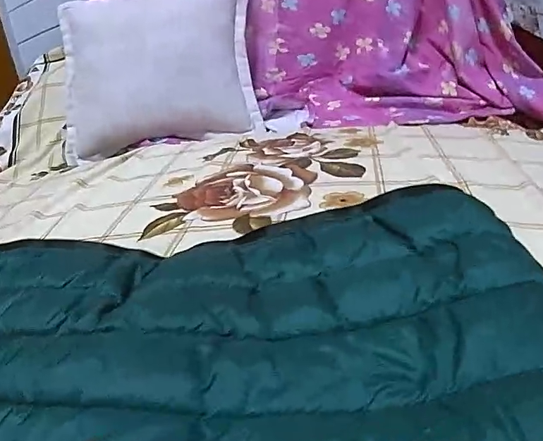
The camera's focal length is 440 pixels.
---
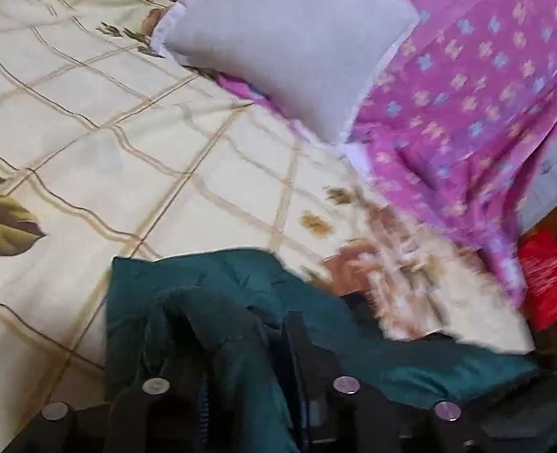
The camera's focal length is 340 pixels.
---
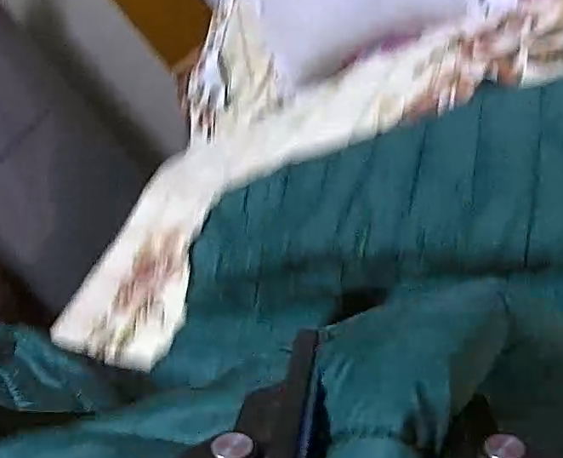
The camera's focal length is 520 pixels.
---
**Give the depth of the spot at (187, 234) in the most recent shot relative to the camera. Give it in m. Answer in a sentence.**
That's 0.773 metres.

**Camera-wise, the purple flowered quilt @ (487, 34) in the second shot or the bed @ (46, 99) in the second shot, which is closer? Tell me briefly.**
Looks like the bed.

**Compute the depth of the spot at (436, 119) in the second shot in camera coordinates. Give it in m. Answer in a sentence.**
It's about 0.772 metres away.

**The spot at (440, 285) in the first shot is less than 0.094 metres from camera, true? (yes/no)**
No

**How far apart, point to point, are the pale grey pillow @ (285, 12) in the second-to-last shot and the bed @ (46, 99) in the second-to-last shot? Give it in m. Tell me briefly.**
0.387 metres

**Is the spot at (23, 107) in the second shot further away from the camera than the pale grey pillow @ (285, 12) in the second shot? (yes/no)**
No

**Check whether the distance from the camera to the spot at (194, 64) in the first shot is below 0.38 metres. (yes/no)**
No

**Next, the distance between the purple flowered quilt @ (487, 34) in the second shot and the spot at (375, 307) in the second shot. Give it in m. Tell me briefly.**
Straight line: 0.736 metres.

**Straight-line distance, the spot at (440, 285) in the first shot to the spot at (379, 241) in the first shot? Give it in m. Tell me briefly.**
Around 0.050 metres.

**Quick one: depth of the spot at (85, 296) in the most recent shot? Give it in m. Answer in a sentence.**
The depth is 0.907 metres.

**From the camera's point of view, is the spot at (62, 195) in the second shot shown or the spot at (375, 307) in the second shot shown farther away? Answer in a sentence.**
The spot at (375, 307) in the second shot shown lies farther out.

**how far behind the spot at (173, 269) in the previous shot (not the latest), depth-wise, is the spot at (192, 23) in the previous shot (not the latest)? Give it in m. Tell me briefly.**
0.264 metres farther.

